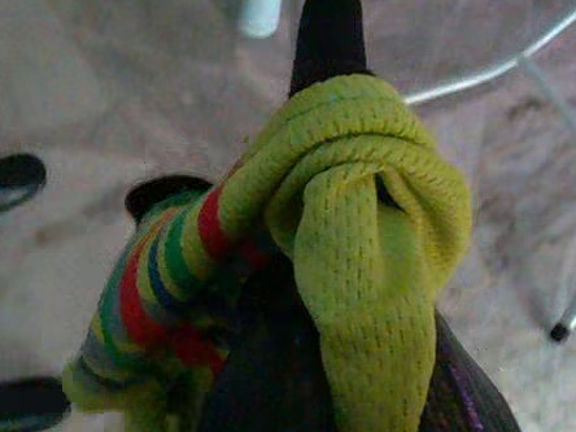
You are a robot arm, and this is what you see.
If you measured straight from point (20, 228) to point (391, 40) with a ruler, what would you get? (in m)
0.684 m
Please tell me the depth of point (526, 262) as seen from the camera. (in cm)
87.0 cm
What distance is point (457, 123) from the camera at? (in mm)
929 mm
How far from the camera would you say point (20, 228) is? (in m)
0.700 m
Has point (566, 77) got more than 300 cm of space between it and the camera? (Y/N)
N
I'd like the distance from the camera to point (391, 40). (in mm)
952 mm
